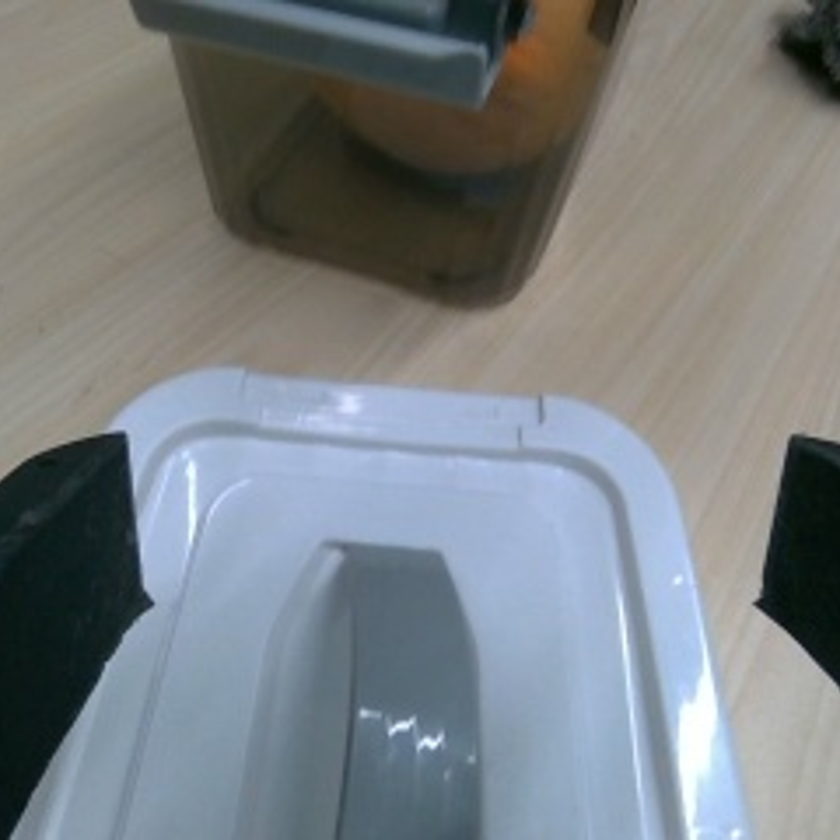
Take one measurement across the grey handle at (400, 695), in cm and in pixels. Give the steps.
True size ≈ 2.5 cm
Edges: (350, 693), (476, 698)
Size in the image = sqrt((476 - 350)^2 + (698 - 693)^2) = 126 px
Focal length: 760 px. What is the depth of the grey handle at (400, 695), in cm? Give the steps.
Distance = focal length * true size / size in the image = 760 * 2.5 / 126 = 15.1 cm
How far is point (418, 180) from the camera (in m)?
0.235
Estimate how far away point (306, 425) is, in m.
0.229
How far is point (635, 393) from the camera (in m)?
0.258
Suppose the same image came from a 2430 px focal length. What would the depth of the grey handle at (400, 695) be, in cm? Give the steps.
Distance = focal length * true size / size in the image = 2430 * 2.5 / 126 = 48.2 cm
